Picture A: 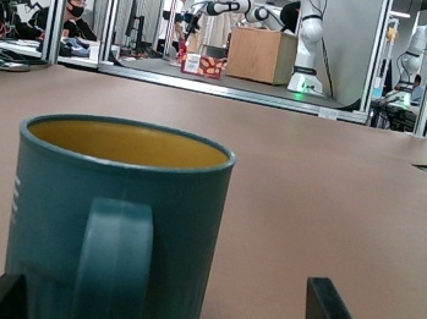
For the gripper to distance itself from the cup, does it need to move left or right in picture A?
right
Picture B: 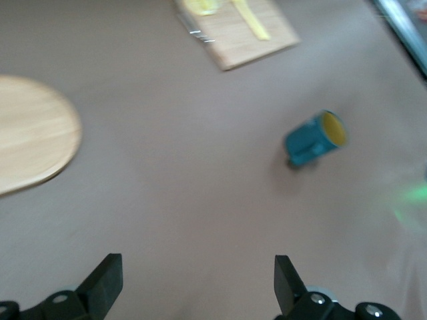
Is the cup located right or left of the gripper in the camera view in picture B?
right
